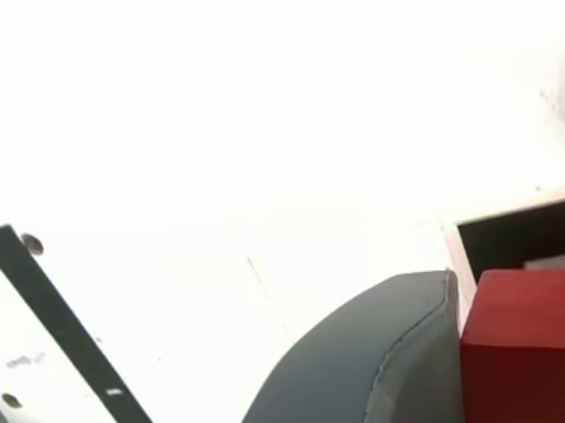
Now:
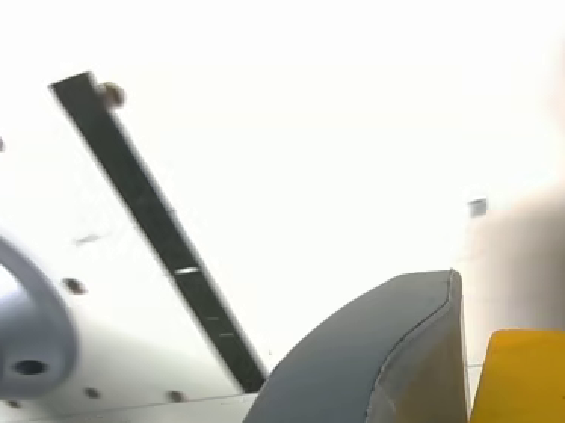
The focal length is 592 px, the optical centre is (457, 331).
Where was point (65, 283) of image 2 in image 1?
[2, 398]
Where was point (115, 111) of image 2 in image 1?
[34, 257]
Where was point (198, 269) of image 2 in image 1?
[122, 391]
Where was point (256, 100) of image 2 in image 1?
[158, 254]
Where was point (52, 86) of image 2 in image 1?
out of view
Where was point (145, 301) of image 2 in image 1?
[77, 415]
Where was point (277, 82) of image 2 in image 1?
[175, 240]
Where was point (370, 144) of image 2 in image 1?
[265, 294]
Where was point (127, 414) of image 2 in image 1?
out of view
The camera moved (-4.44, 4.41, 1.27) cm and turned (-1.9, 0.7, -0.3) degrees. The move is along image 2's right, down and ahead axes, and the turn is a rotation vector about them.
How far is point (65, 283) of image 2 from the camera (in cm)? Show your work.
In image 1: (2, 398)
Lens distortion: too large to triangulate
Depth ≈ 27.0 cm
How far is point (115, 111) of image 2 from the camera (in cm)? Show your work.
In image 1: (34, 257)
Lens distortion: too large to triangulate
Depth ≈ 21.7 cm
